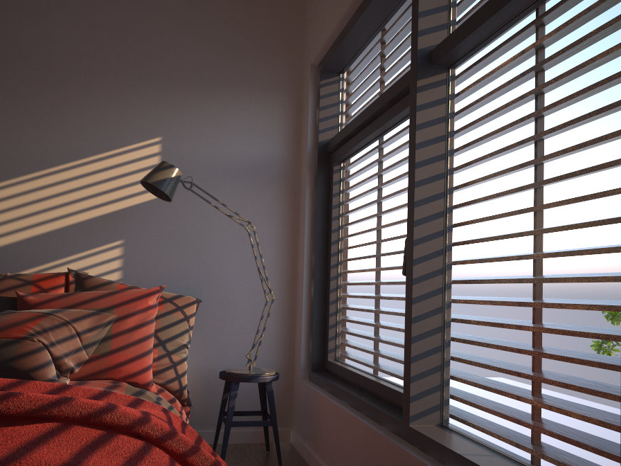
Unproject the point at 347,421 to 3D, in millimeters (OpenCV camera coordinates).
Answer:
(168, 844, 2717)

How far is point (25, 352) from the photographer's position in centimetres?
247

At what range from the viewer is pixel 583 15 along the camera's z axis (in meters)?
1.60

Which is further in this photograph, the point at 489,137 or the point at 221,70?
the point at 221,70

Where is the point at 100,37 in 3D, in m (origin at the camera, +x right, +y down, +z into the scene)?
(-1.27, -1.19, 3.74)

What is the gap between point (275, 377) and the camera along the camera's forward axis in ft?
10.8

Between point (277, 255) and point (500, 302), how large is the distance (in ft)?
7.06

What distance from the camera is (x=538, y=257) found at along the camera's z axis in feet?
5.61

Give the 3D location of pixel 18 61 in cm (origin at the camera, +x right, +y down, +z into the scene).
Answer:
(-172, -100, 361)

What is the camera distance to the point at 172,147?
378 cm

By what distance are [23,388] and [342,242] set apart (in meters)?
2.02

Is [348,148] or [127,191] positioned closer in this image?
[348,148]

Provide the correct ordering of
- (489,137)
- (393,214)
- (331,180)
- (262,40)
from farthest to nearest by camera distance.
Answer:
(262,40), (331,180), (393,214), (489,137)

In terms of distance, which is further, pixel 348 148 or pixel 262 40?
pixel 262 40

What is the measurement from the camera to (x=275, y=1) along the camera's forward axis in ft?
13.2

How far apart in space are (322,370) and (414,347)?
1.50 m

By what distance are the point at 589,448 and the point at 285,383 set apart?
2.54 metres

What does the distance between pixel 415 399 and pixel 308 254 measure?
1.65 m

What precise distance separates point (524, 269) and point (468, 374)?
1.54ft

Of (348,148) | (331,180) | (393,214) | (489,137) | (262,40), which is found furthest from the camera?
(262,40)

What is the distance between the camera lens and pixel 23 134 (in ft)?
11.8

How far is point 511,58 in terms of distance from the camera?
75.2 inches

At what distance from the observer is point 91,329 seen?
2808 mm
